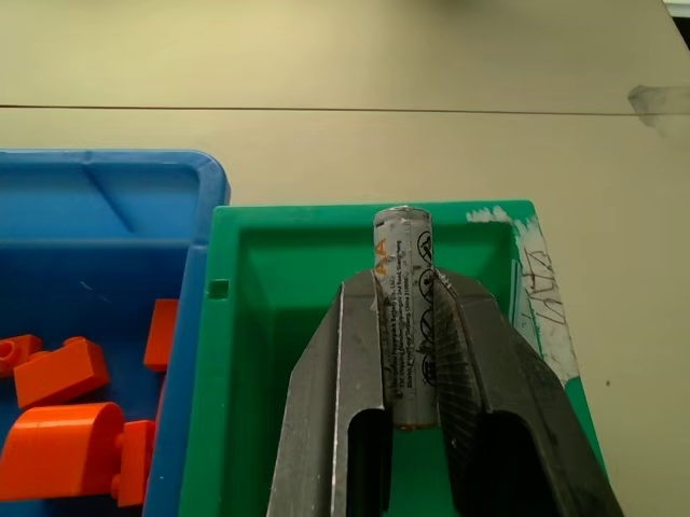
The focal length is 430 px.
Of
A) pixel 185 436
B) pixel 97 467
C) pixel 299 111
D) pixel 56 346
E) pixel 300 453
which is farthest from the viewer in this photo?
pixel 299 111

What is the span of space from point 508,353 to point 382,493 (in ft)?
0.093

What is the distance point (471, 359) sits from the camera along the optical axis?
0.213 feet

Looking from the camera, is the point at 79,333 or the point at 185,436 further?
the point at 79,333

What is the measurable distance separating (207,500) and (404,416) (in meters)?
0.066

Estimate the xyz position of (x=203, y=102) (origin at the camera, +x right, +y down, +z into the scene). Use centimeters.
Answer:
(-9.3, -10.6, 28.9)

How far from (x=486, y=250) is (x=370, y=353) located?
10.5 centimetres

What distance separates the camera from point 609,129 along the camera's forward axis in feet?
0.985

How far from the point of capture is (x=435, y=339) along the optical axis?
8.4 centimetres

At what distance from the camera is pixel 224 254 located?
0.461 ft

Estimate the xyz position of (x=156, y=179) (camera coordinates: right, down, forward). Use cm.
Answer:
(-7.5, -3.2, 17.3)

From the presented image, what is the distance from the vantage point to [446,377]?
7.3 centimetres

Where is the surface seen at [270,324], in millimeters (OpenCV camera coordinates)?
(-29, 28, 178)

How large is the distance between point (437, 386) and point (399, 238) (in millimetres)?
31

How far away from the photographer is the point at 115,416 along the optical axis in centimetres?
17.2

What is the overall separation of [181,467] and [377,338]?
8.5 cm

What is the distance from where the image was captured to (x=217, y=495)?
0.111m

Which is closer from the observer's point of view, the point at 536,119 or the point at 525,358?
the point at 525,358

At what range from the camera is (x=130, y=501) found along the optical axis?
15.7 centimetres

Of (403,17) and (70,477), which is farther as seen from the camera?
(403,17)

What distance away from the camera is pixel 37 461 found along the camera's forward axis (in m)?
0.152

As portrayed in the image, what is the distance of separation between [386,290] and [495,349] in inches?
1.09

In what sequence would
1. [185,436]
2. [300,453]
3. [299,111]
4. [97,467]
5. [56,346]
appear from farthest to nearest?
[299,111] → [56,346] → [97,467] → [185,436] → [300,453]
